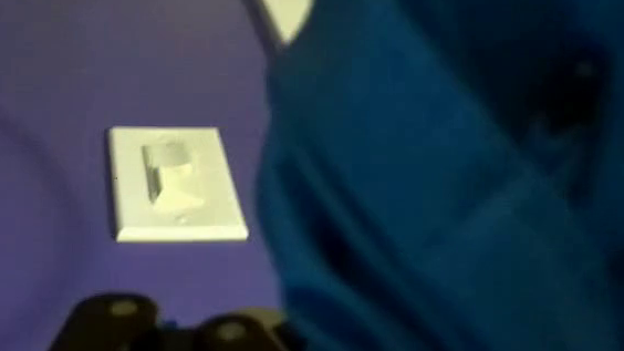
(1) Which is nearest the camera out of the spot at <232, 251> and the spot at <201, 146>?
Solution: spot at <232, 251>
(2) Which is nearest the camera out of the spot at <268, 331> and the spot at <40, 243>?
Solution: spot at <268, 331>
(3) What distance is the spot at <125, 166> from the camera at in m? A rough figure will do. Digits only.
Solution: 0.54
